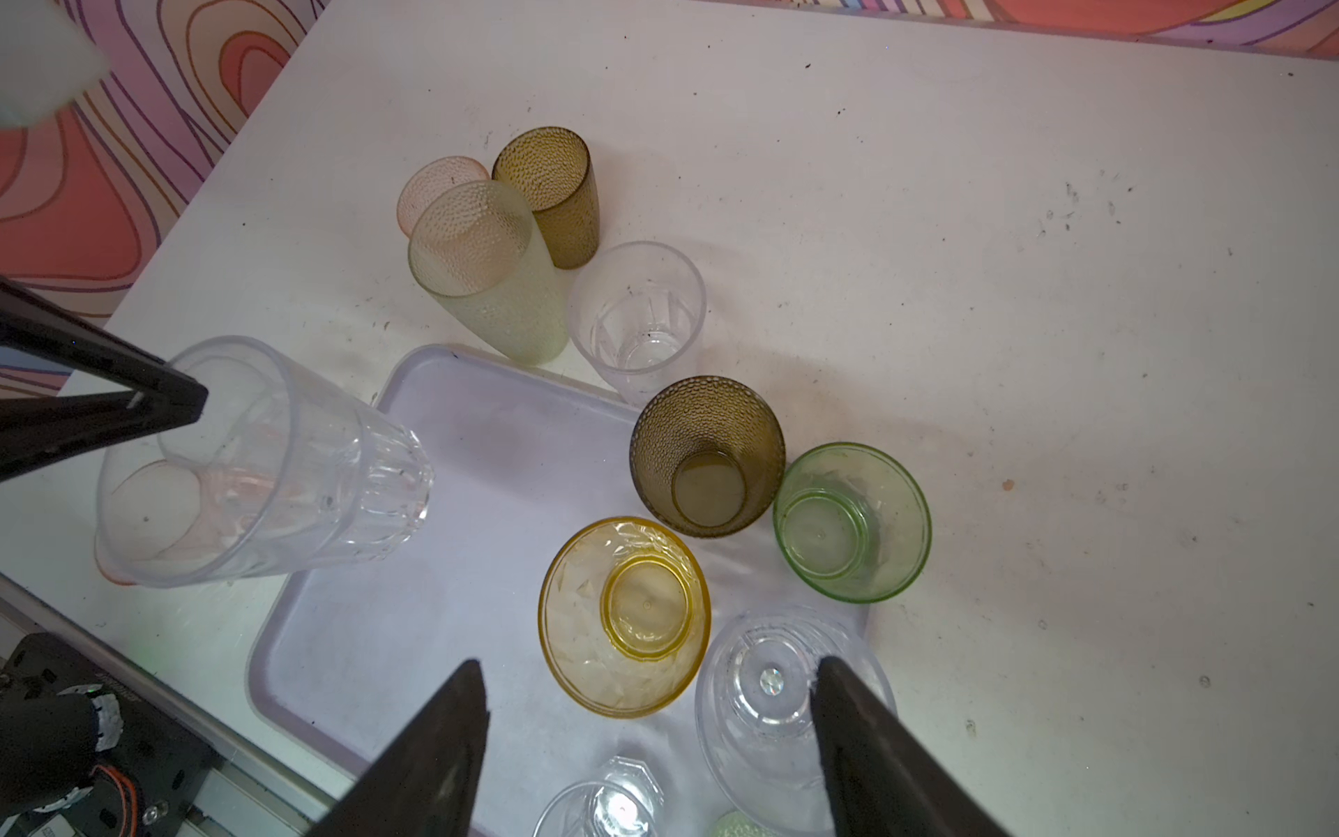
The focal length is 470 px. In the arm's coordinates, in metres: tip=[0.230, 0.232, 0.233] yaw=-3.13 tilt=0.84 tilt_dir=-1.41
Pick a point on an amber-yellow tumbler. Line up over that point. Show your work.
Amber-yellow tumbler: at (626, 616)
Where the gripper would land: (684, 640)
Gap right in the image ≈ -0.043 m
Gap up in the image ≈ 0.008 m
Image right, in the arm's axes = (cos(yaw), sin(yaw)) = (cos(-3.13), sin(-3.13)) = (-1.000, -0.012)
Image up, in the arm's axes = (-sin(yaw), cos(yaw)) = (0.012, -1.000)
Move = gap right × image right + gap up × image up = -0.043 × (-1.000, -0.012) + 0.008 × (0.012, -1.000) = (0.043, -0.007) m
Goal = tip + move = (0.230, 0.232) + (0.043, -0.007) = (0.273, 0.225) m
Distance to move = √(0.043² + (-0.007)²) = 0.044 m
Lined up already (within 0.02 m)? 0.044 ≥ 0.02, so no
